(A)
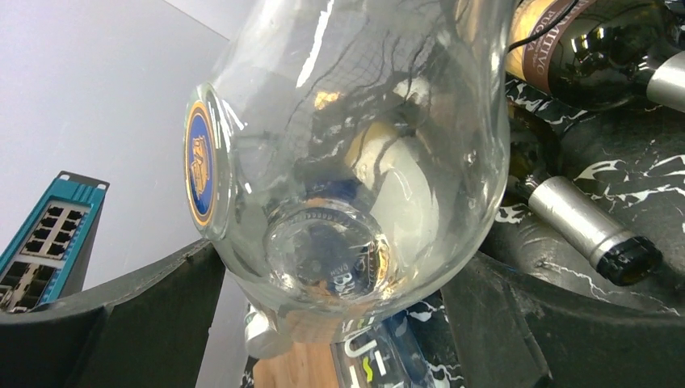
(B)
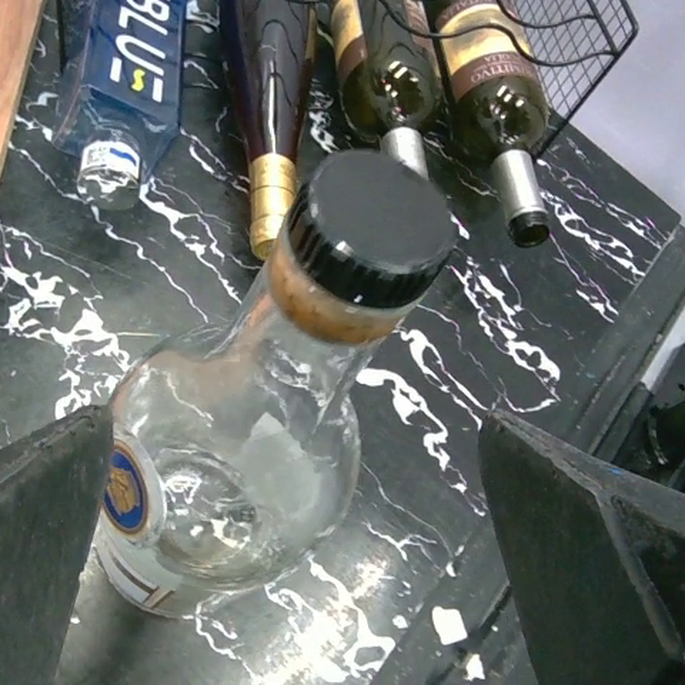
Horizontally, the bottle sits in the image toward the left.
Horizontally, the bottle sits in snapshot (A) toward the right.
